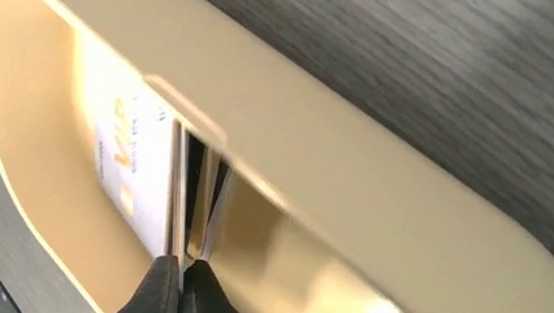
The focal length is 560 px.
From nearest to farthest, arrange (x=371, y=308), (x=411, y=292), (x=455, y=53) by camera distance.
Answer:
(x=411, y=292)
(x=455, y=53)
(x=371, y=308)

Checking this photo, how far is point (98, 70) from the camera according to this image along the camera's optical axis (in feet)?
0.60

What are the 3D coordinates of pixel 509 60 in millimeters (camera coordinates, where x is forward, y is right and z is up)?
(112, 42, 17)

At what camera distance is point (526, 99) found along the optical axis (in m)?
0.11

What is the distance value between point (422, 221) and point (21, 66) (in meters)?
0.14

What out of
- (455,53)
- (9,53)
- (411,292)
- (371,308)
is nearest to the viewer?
(411,292)

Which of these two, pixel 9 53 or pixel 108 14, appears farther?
pixel 9 53

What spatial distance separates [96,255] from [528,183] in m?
0.14

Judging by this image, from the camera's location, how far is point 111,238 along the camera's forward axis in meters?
0.20

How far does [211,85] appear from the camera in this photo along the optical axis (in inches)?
4.71

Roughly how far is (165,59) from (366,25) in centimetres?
4.4

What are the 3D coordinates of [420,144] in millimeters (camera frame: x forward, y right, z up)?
(130, 31, 2)

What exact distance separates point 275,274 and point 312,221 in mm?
80

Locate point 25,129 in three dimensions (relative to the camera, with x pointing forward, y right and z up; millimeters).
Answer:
(192, -90, 10)

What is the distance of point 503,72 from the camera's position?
0.371ft

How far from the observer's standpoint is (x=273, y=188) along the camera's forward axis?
0.10m

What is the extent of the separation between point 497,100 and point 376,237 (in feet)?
0.12

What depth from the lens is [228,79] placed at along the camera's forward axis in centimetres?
12.3

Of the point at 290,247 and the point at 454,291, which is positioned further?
the point at 290,247

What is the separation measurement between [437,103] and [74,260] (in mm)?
129

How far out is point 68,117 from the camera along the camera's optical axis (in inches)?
7.88

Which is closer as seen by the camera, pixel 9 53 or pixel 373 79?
pixel 373 79

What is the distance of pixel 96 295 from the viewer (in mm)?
180
